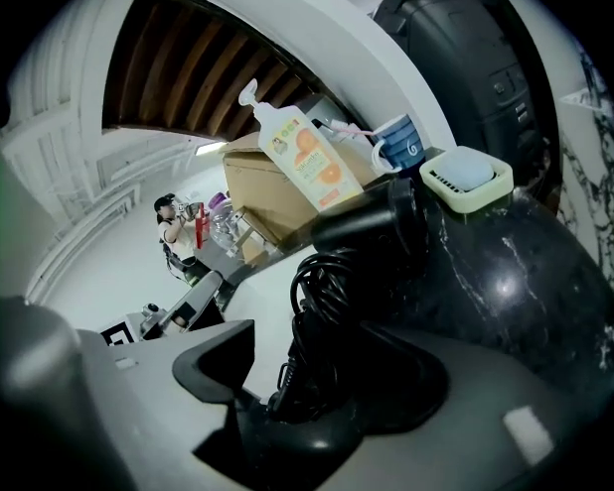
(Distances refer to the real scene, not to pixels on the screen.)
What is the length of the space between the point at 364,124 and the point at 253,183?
1538mm

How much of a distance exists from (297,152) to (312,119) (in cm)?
112.1

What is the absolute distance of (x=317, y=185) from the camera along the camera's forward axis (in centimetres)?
26.2

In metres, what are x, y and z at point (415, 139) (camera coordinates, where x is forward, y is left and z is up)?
(0.180, -0.176, 0.172)

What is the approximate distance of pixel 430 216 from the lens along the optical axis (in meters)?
0.142

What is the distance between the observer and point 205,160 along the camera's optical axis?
99.17 inches

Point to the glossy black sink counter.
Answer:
(525, 278)

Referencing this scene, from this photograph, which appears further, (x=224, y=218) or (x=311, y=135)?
(x=224, y=218)

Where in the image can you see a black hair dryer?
[362,233]

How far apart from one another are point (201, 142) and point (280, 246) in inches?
115.46

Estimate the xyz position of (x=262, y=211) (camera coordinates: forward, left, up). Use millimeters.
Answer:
(445, 136, 104)

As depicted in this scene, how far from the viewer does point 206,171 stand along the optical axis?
2.514 m

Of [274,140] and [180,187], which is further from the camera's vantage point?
[180,187]

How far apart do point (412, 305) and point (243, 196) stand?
44.8 centimetres

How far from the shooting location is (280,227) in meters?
0.488

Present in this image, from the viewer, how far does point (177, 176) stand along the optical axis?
2.052 metres

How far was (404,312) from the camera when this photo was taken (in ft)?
0.339

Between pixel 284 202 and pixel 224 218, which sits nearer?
pixel 284 202

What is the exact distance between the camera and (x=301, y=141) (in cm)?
22.0
